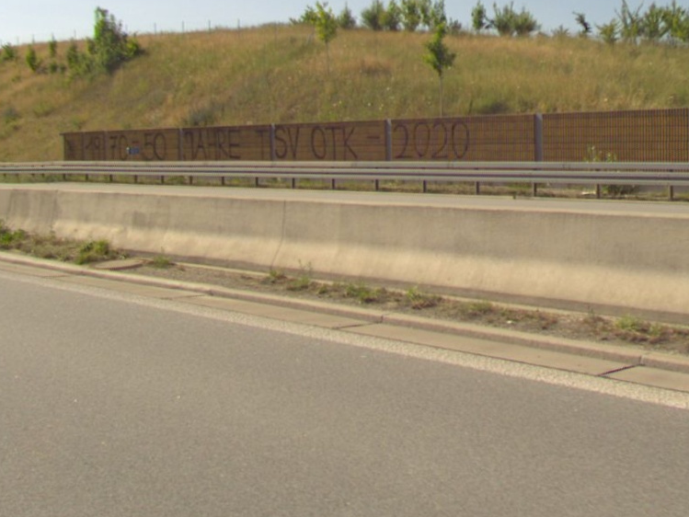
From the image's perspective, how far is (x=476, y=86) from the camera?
125 feet

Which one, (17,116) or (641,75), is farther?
(17,116)

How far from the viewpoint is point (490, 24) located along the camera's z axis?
184ft

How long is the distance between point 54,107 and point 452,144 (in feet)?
143

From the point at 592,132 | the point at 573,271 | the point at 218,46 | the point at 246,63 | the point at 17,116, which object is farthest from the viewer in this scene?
the point at 17,116

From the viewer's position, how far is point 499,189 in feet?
86.6

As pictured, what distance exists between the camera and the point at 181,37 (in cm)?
6805

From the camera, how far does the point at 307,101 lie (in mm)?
44415

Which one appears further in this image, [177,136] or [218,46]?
[218,46]

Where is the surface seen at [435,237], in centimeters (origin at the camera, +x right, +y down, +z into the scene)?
(89, -20, 888)

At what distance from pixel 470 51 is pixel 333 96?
9128mm

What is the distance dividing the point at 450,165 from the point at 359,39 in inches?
1308

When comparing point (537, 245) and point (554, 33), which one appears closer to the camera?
point (537, 245)

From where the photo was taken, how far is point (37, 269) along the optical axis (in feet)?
40.5

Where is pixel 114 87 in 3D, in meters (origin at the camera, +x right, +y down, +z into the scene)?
(-15.38, -11.26, 62.74)

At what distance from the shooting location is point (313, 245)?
33.0 ft

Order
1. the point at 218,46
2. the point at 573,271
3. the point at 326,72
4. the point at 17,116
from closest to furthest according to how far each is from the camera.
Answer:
the point at 573,271
the point at 326,72
the point at 218,46
the point at 17,116

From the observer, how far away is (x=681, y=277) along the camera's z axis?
7.05 metres

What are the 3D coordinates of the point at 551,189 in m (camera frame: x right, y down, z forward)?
(5.85, -1.85, 25.48)

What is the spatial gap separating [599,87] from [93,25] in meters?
45.6

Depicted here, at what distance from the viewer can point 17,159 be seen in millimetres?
54570

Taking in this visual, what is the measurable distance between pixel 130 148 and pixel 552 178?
2329cm

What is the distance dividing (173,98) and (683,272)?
49.7m
